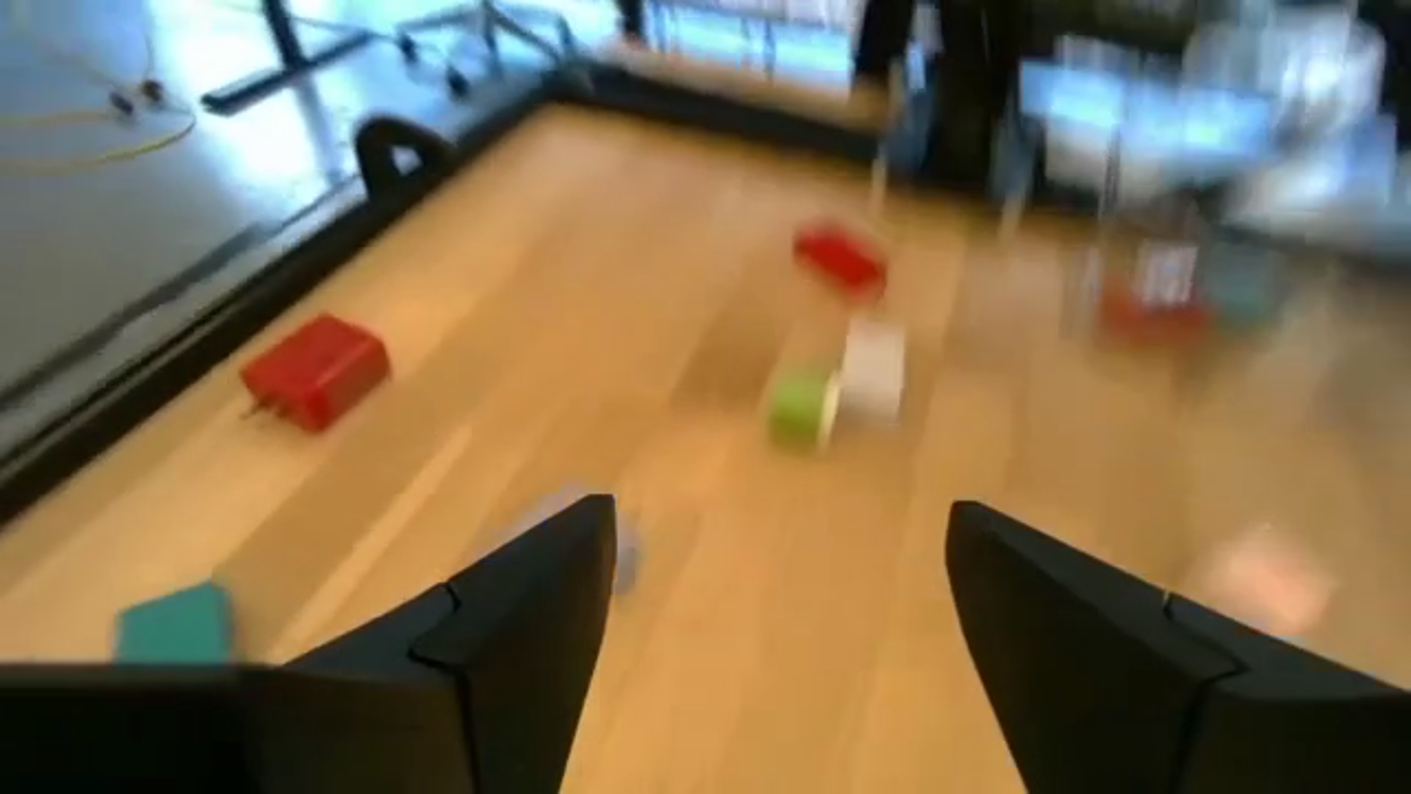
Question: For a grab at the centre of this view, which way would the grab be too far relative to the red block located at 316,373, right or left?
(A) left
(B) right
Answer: B

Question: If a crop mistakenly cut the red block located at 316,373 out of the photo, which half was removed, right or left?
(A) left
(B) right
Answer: A

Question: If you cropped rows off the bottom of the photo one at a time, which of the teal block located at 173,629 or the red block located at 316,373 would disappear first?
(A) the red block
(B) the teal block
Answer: B

